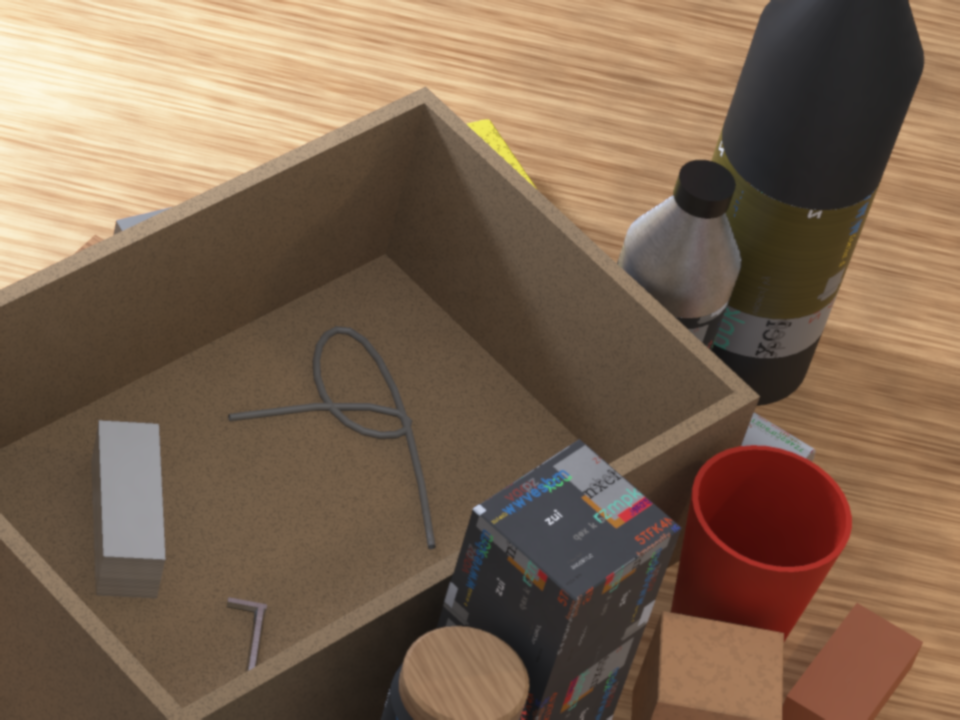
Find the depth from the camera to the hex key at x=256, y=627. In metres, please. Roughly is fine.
1.9
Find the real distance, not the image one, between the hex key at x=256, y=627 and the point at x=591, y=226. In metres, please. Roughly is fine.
0.4
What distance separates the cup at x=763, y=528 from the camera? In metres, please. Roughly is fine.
2.0
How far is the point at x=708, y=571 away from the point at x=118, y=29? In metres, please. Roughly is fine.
0.5
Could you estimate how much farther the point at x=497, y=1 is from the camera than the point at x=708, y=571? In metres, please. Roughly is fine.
0.4
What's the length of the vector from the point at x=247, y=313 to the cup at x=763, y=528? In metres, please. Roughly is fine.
0.3
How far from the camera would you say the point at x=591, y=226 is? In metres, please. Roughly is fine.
2.2
